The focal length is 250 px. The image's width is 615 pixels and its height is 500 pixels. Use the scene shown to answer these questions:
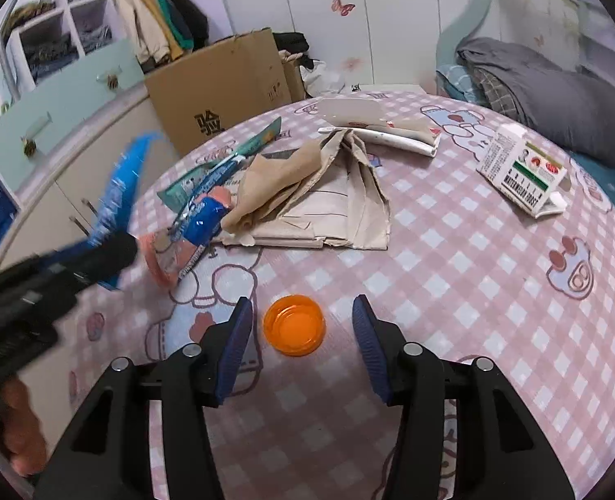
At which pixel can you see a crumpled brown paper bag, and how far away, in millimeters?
[322, 202], 167 millimeters

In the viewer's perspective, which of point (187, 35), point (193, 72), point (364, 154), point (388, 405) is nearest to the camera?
point (388, 405)

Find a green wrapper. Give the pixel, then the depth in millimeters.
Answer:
(262, 138), 245 millimeters

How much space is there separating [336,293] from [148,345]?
5.04 inches

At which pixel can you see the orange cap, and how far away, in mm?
[295, 326], 124 mm

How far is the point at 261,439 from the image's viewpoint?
3.77 inches

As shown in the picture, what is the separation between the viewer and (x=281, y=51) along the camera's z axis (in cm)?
86.4

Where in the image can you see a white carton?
(523,178)

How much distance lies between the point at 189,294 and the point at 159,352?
0.150 ft

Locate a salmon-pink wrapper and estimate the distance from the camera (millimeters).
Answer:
(162, 256), 159 millimeters

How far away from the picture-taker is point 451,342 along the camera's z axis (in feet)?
0.351

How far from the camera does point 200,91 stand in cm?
69.0

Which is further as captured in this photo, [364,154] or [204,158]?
[204,158]

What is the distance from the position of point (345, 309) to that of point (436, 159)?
0.520ft

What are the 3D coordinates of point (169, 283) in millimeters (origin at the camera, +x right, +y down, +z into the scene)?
(-97, 25, 159)

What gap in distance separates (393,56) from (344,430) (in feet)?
5.047

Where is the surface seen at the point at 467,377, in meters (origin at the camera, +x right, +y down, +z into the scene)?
(0.054, 0.044, 0.065)

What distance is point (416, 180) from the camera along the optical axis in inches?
7.14

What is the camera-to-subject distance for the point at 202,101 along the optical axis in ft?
2.370

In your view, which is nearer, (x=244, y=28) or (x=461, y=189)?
(x=461, y=189)

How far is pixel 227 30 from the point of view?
94.7cm

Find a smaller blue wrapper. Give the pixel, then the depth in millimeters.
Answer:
[203, 219], 161 millimeters

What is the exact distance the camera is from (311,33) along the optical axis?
3.250ft
